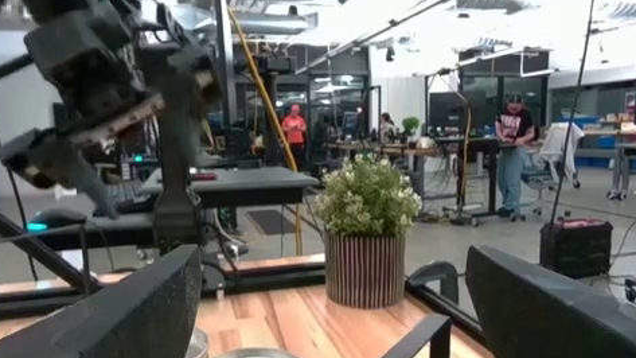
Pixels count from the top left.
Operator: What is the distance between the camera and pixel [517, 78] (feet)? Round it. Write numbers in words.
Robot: Seventeen feet.
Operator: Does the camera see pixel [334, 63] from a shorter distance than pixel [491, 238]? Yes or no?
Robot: No.
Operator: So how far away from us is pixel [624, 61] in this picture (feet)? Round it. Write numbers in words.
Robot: Sixteen feet.
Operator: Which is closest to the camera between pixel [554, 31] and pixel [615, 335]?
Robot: Pixel [615, 335].
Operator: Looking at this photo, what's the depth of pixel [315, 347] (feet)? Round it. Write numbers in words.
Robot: Two feet.
